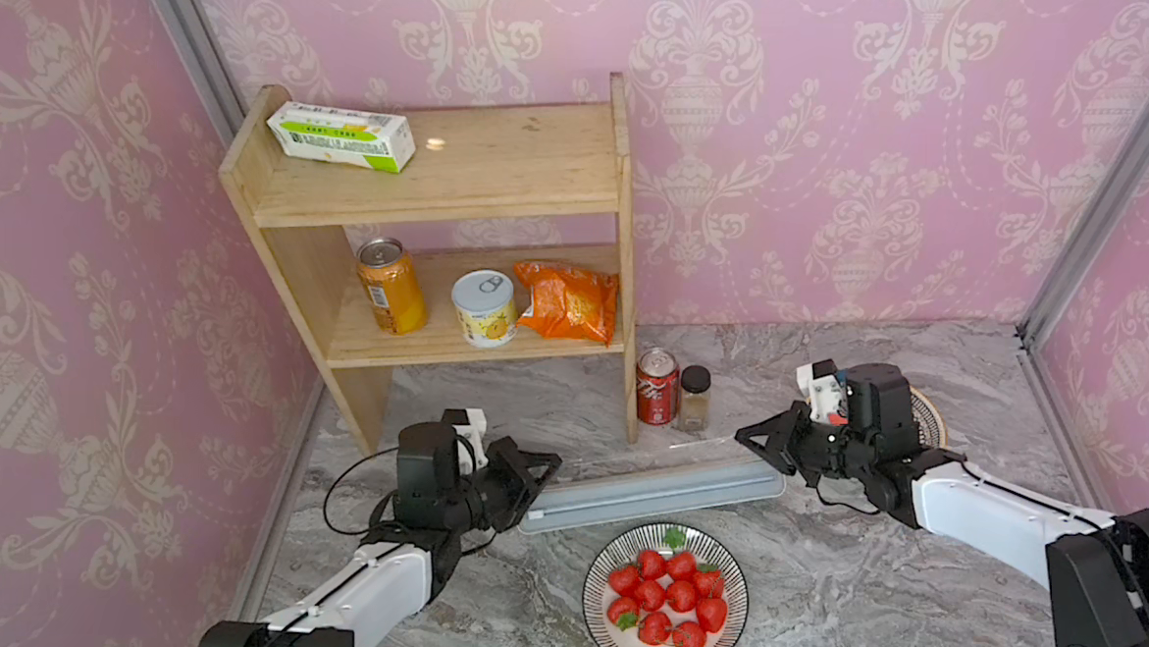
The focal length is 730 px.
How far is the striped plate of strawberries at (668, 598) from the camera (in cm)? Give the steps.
Edge pixels: (584, 598), (751, 598)
Real size ≈ 20.6 cm
Size in pixels = 751 - 584 = 167 px
Distance = focal length × real size / size in pixels = 730 × 20.6 / 167 = 90.0 cm
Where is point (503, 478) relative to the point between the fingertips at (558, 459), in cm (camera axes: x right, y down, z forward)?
-4.9, 1.3, -9.2
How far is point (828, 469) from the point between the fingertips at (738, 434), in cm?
13.8
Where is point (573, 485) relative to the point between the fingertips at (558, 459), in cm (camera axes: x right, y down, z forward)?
0.4, 4.8, 14.3
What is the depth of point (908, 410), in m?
0.737
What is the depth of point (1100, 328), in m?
1.100
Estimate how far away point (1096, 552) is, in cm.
49.4
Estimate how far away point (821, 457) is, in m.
0.808
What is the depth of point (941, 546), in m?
0.975
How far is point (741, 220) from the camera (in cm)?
109.2
